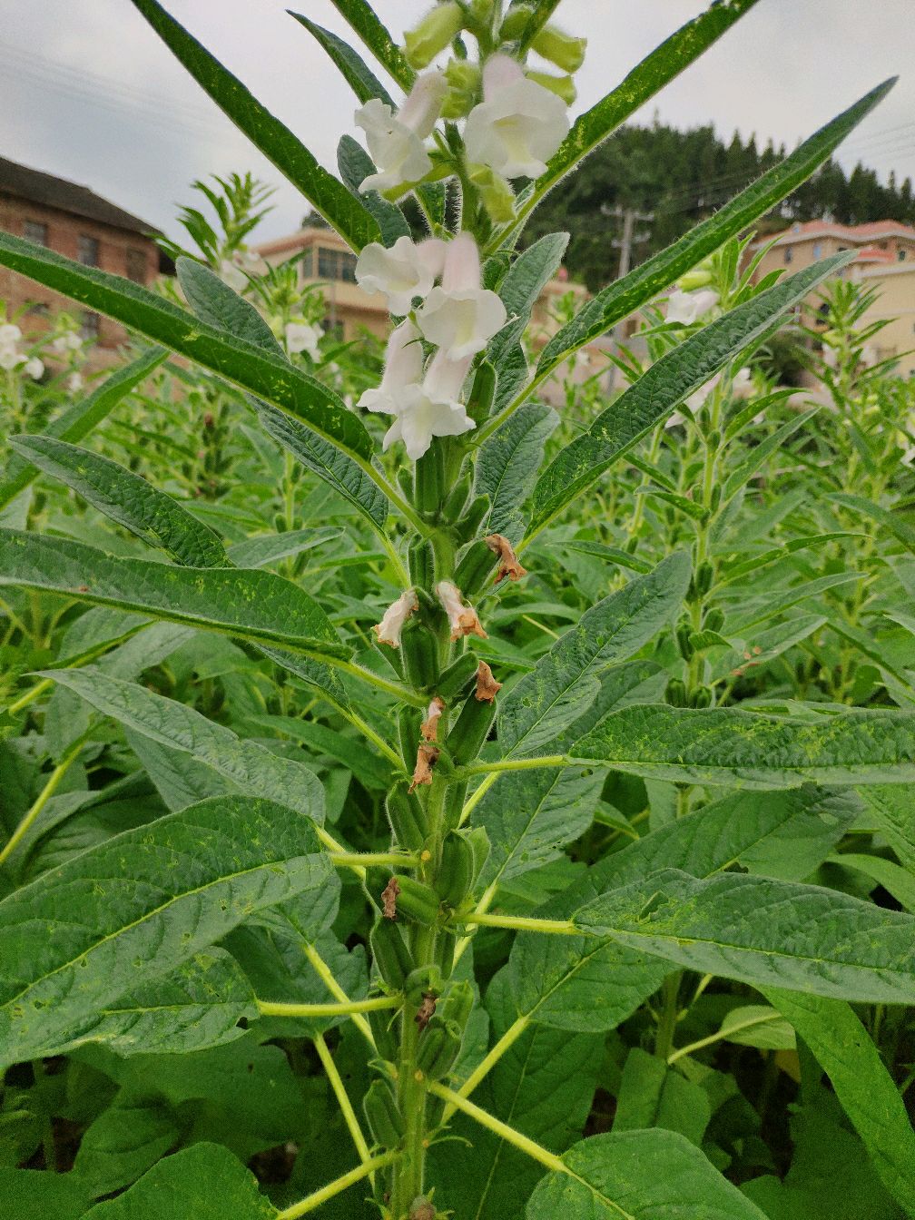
1. In the real world, how wide is the tubular white flower at (514, 122)?
a) 2.5 cm
b) 5.1 cm
a
2. In the real world, how wide is the green seed pod at (455, 869) (cm)?
0.9 cm.
3. Which object, the green seed pod at (455, 869) or the tubular white flower at (514, 122), has more distance to the camera?
a) the tubular white flower
b) the green seed pod
b
